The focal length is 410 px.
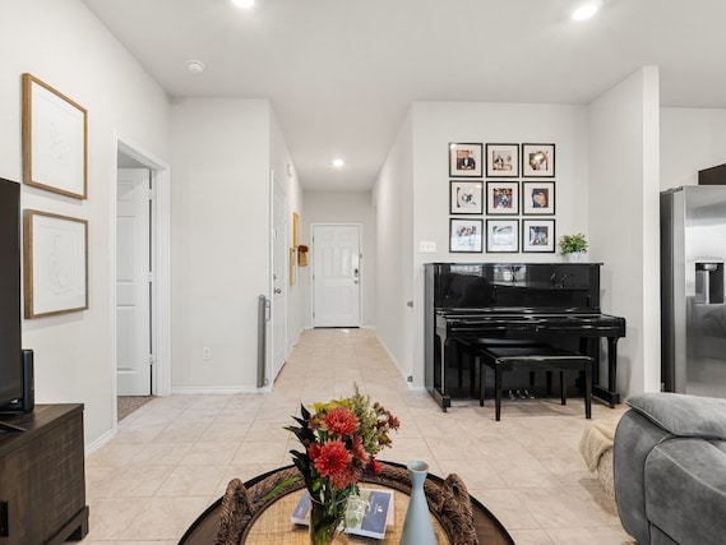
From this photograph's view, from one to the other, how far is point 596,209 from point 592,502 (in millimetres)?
2604

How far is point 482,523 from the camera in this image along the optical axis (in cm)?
110

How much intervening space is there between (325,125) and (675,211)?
3208 millimetres

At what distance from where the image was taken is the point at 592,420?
3019 mm

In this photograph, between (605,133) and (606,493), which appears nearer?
(606,493)

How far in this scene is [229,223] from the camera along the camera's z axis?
355 cm

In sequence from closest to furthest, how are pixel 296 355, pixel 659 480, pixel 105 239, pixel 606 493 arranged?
pixel 659 480 < pixel 606 493 < pixel 105 239 < pixel 296 355

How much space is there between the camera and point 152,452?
7.84ft

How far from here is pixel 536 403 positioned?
336 centimetres

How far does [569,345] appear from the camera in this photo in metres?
3.62

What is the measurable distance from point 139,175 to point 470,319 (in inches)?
118

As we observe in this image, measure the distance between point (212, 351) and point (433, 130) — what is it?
9.21 ft

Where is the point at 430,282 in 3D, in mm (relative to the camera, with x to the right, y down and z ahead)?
(579, 88, 3533)

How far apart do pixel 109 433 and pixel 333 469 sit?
243cm

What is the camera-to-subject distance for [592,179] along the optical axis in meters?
3.77

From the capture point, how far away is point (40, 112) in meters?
1.94

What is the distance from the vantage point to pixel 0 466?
1208mm

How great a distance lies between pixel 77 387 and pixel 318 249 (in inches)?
220

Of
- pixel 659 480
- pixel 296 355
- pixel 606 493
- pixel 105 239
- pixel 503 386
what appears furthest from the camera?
pixel 296 355

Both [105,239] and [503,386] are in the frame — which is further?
[503,386]

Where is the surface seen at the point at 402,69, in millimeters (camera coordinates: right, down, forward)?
(302, -1576, 3165)

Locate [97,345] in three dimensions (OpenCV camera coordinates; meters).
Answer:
(-1.64, 0.45, 2.43)

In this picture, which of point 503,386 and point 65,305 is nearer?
point 65,305
